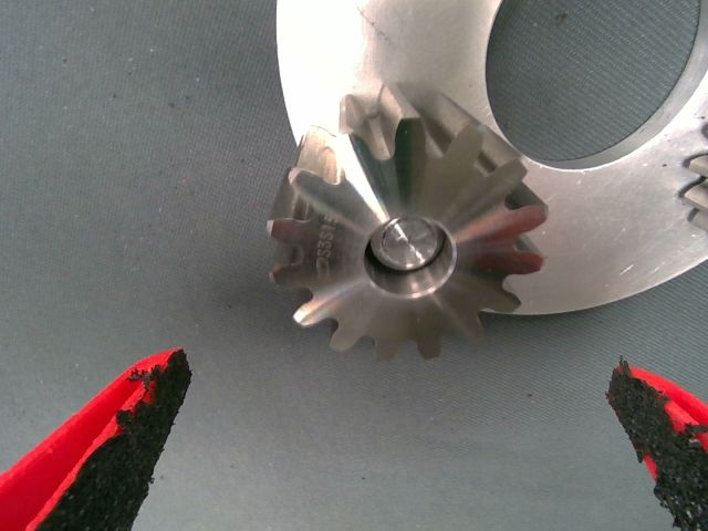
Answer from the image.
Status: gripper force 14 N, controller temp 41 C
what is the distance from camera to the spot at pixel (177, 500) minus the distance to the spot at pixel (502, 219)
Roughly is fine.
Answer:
Roughly 10 centimeters.
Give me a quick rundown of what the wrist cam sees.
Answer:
A shiny metal spur gear stands near the middle of the view, with a round pin visible inside its bore. Next to it is a flat silver plate with a large round hole, and some more metal teeth show at the right edge. Everything is on a grey textured surface, with two red and black gripper fingers at the lower corners.
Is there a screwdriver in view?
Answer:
No, none visible.
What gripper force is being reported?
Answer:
The reported gripper force is 14 N.
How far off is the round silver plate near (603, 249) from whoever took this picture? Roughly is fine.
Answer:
Roughly 12 centimeters.
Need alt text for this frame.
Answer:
Close-up of metal gear parts on a grey surface, seen between two gripper fingers.
